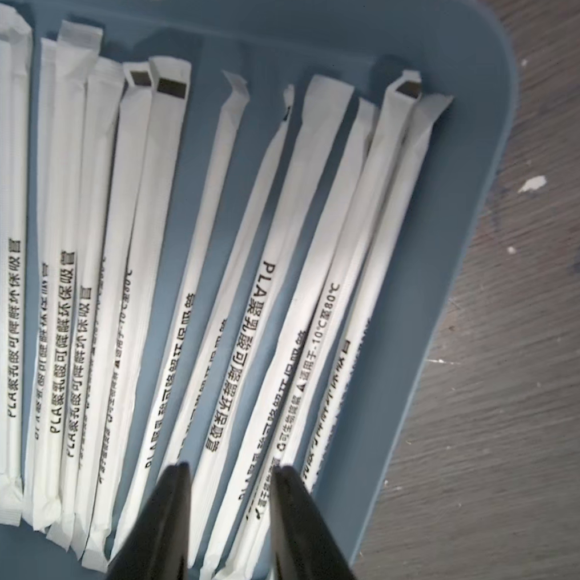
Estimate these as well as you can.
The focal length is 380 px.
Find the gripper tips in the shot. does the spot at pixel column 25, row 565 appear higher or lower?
lower
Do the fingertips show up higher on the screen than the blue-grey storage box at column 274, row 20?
no
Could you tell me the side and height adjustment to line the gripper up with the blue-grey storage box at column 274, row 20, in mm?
right: 9 and up: 98
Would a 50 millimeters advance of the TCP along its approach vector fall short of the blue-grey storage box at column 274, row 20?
yes
